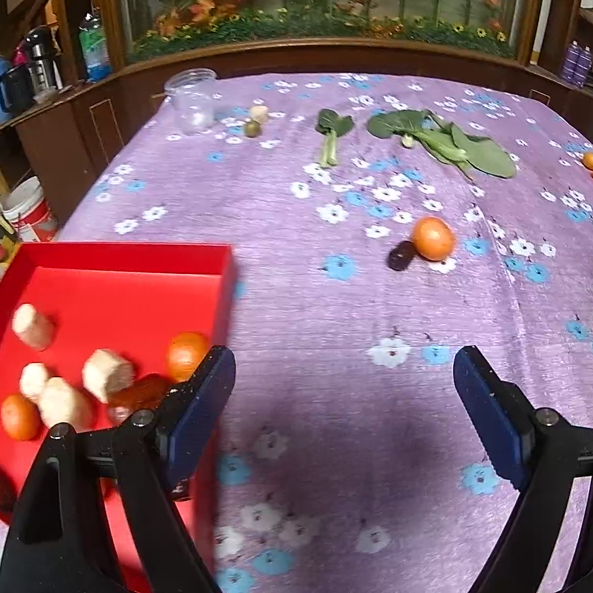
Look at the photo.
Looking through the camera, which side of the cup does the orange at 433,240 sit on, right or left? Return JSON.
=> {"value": "right"}
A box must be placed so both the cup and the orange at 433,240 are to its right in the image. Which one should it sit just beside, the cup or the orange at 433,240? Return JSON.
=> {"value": "the cup"}
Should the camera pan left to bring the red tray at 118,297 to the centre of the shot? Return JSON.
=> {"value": "yes"}
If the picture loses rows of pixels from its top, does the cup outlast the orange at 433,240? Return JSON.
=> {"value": "no"}
